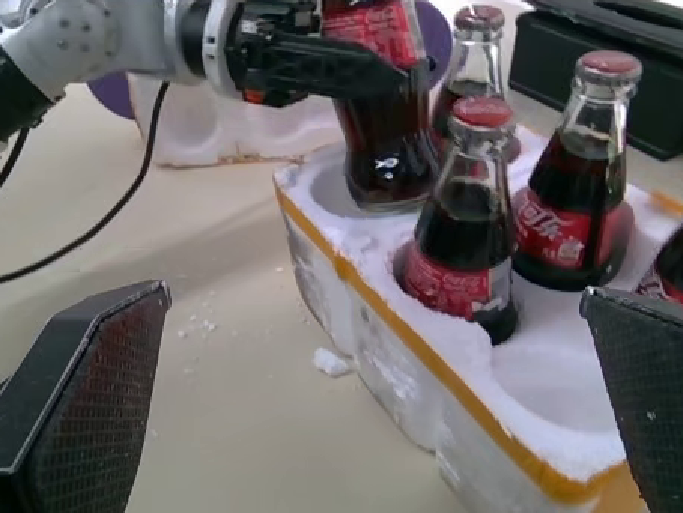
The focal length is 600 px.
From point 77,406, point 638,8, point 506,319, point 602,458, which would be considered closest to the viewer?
point 77,406

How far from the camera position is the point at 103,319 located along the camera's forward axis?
2.91 inches

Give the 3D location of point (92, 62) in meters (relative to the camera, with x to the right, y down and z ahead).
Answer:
(-0.147, -0.115, 0.341)

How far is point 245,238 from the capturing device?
0.492m

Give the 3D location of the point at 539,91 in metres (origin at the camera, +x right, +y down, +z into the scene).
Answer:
(0.212, -0.178, 0.663)

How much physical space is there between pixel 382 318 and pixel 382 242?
0.049 meters

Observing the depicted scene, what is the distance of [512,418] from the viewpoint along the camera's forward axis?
0.774 ft

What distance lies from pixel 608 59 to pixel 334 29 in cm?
13.4

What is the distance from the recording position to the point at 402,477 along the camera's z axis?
321 mm

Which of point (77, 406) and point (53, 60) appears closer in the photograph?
point (77, 406)

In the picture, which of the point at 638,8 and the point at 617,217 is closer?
the point at 617,217

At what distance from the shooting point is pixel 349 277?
12.29 inches

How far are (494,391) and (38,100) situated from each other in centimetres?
29.9

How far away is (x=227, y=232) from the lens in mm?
499

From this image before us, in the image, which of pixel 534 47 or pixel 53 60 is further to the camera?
pixel 534 47

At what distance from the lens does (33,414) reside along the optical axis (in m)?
0.058

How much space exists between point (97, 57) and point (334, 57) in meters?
0.146

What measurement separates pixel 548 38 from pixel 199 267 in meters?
0.429

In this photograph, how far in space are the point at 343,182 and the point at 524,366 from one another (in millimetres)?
164

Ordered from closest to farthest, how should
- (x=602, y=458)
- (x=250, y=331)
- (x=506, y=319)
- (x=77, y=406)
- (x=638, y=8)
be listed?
1. (x=77, y=406)
2. (x=602, y=458)
3. (x=506, y=319)
4. (x=250, y=331)
5. (x=638, y=8)

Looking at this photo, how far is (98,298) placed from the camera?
0.267ft

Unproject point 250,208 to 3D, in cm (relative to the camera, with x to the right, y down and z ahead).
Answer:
(-8.2, -4.3, 52.9)

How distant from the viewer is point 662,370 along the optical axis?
84 mm
